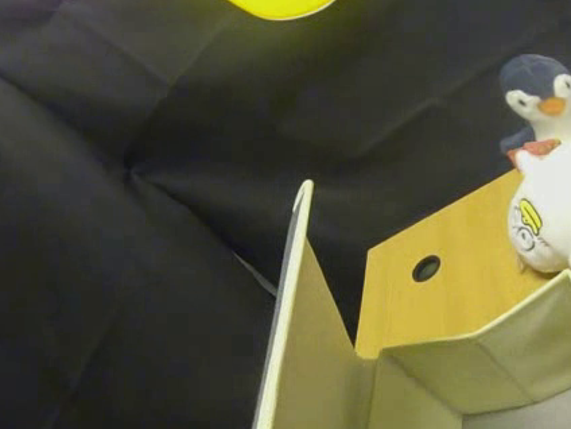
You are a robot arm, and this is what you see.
The penguin plush seen at x=548, y=104 is at a depth of 46.9 cm.
The distance from the camera to the point at x=478, y=374 is 33.4 cm.
Of the point at x=34, y=339 and the point at x=240, y=51, the camera is closer to the point at x=34, y=339.
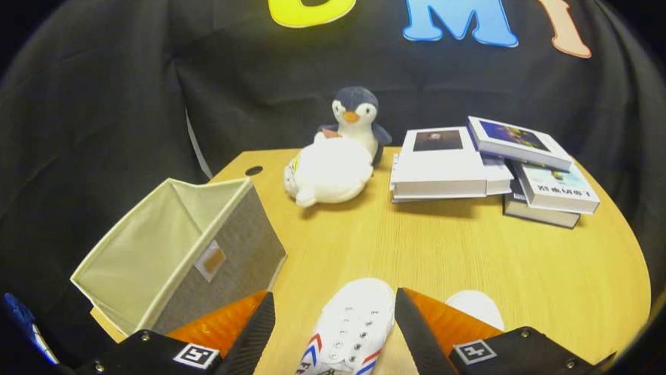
The point at x=372, y=14 is at a depth of 54.5 cm.
The distance from the camera to the wooden table seen at x=522, y=272 is 26.4 cm.
Of the point at x=259, y=59 and the point at x=378, y=44, the camera is closer to the point at x=378, y=44.
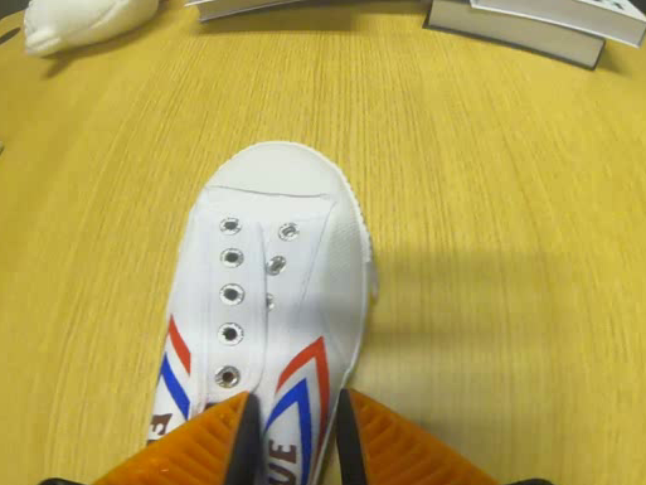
The point at x=40, y=95 is at a depth of 33.9 cm.
The distance from the camera to the wooden tabletop seen at x=554, y=247 is 20.3 cm.
Of the point at x=535, y=423 and the point at x=354, y=93, the camera is closer to the point at x=535, y=423.
